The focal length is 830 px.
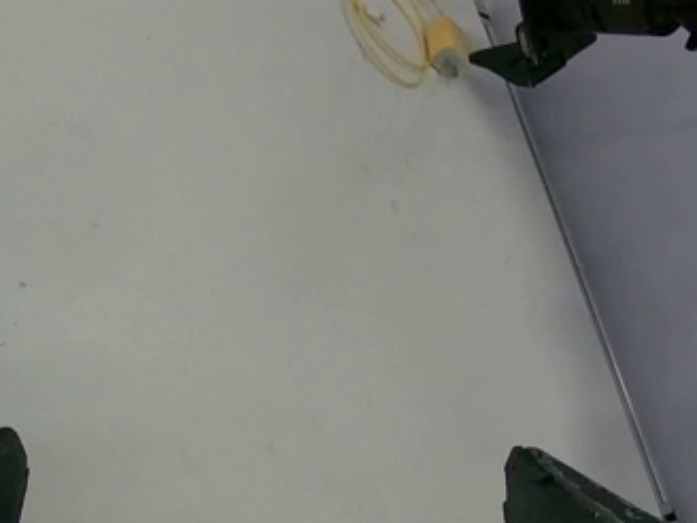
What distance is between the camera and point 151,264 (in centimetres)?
48.7

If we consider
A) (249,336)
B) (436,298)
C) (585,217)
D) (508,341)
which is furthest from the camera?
(585,217)

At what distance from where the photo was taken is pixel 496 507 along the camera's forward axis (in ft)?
2.02

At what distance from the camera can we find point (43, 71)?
49.4 centimetres

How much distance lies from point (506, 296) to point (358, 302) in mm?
203

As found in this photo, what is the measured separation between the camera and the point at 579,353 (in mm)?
805

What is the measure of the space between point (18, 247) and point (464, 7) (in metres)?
0.66

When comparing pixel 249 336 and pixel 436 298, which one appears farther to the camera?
pixel 436 298

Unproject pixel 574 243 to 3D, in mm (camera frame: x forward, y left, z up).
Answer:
(957, -252, 18)

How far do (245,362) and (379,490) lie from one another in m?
0.13

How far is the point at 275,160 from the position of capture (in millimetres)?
610

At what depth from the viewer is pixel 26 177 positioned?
0.45 meters

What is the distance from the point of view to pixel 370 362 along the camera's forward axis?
1.926 ft

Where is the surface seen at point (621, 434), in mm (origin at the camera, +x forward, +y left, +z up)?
(799, -261, -167)

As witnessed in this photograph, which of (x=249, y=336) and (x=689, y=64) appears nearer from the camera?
(x=249, y=336)

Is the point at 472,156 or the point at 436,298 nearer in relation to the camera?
the point at 436,298

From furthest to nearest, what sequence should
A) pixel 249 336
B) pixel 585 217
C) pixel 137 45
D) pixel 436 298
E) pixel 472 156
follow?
pixel 585 217 → pixel 472 156 → pixel 436 298 → pixel 137 45 → pixel 249 336

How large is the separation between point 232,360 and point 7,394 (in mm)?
145

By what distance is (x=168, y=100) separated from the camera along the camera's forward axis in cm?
55.9

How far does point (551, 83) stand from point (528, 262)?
11.07 inches

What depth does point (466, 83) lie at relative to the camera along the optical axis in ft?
2.88

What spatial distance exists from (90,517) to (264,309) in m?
0.19

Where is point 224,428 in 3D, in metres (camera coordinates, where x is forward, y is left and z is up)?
(0.470, 0.072, -0.096)
